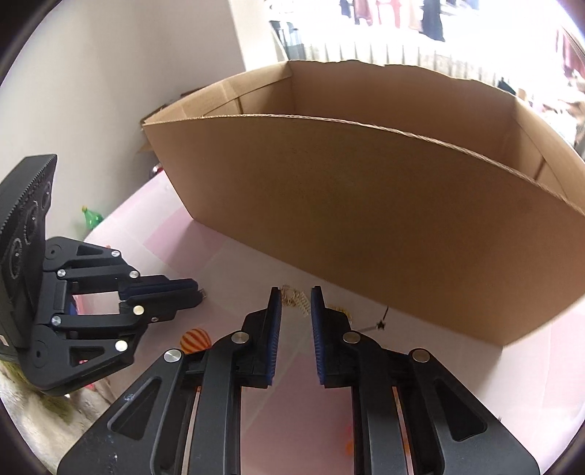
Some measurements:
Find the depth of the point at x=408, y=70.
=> 157 millimeters.
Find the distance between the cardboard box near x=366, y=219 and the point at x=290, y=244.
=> 65 millimeters.
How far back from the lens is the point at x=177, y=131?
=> 117 millimeters.
